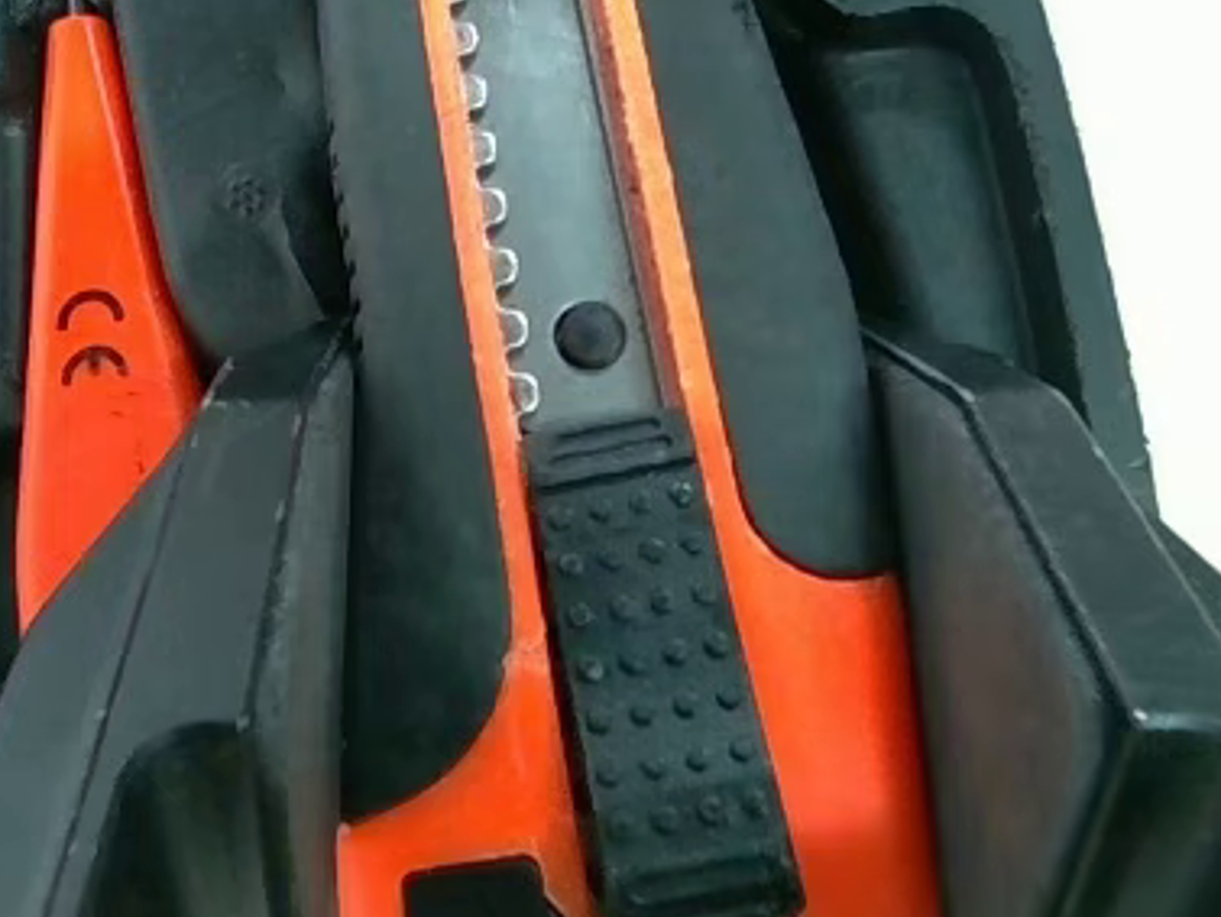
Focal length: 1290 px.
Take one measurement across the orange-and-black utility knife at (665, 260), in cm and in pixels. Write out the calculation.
Real span ≈ 3.8 cm
Edge pixels: (356, 270), (838, 255)
Span in pixels = √((838 − 356)² + (270 − 255)²) = 482 px
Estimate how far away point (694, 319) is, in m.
0.10
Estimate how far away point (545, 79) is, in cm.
10.9
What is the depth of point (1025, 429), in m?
0.08
